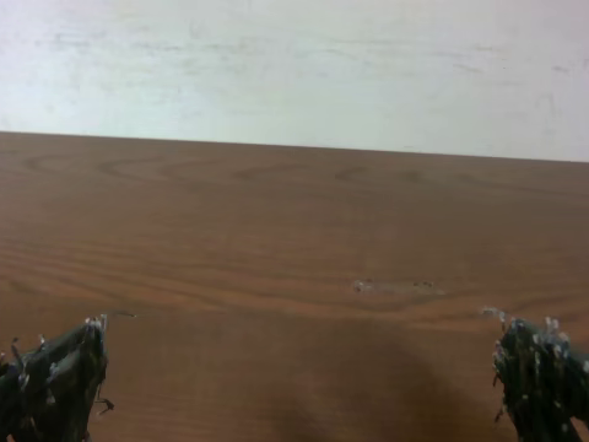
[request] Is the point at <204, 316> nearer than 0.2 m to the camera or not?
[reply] no
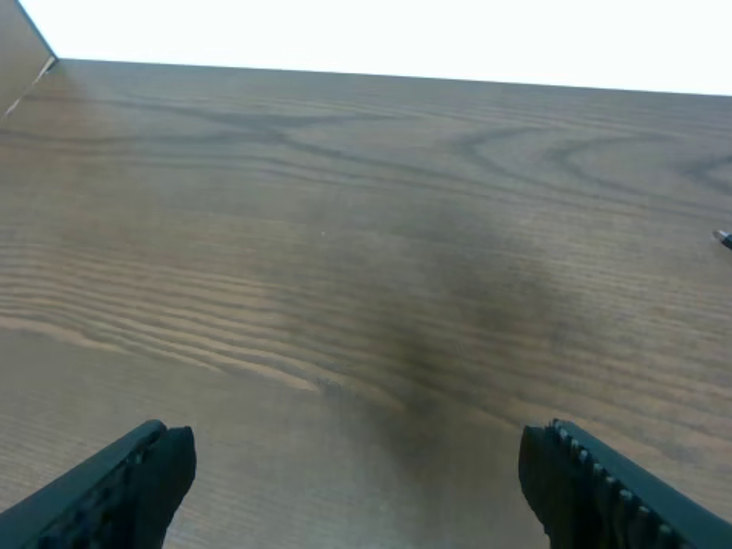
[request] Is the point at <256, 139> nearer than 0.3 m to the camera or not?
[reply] no
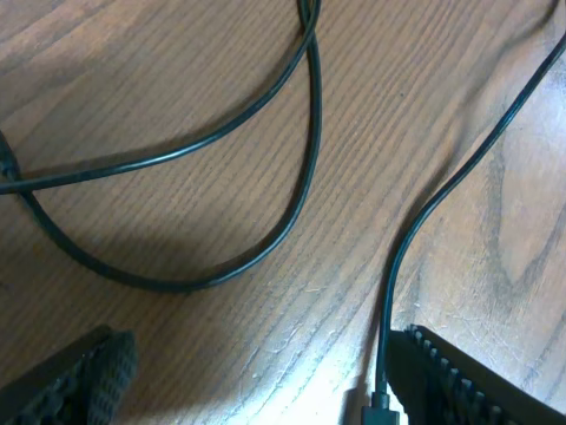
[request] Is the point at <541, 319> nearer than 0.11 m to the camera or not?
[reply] no
